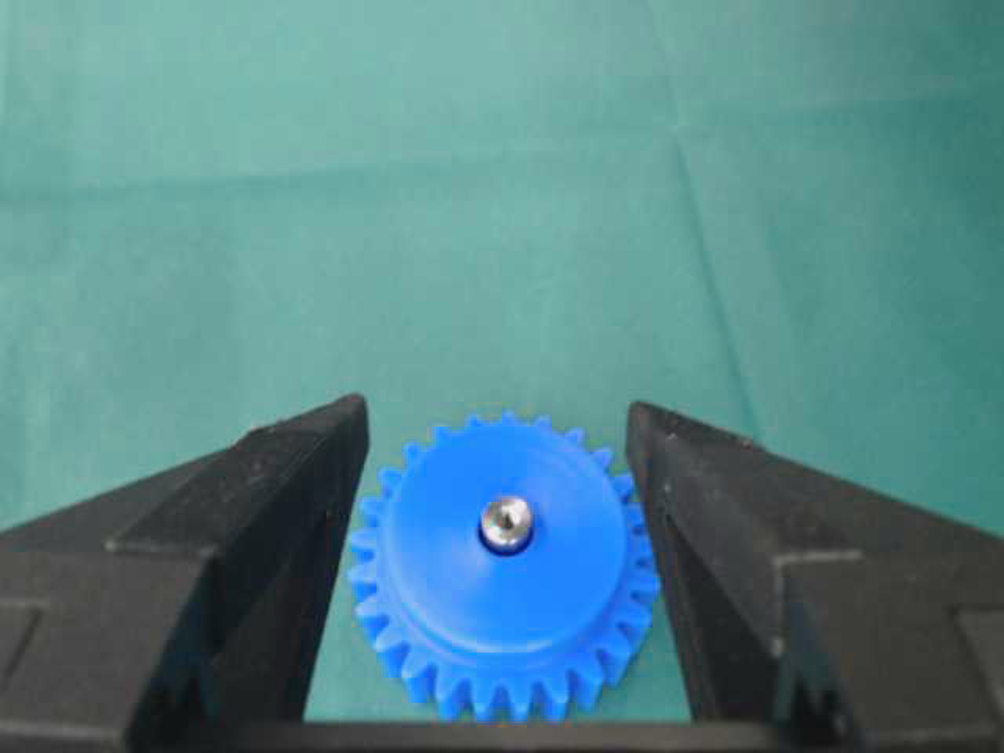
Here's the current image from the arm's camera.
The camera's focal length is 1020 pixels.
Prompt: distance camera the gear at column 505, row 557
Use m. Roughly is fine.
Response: 0.25 meters

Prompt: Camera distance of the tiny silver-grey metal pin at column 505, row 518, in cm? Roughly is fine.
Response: 25 centimeters

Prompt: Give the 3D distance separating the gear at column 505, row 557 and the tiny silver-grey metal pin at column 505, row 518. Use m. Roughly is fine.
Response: 0.01 meters

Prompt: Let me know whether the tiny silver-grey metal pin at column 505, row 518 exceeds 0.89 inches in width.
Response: no

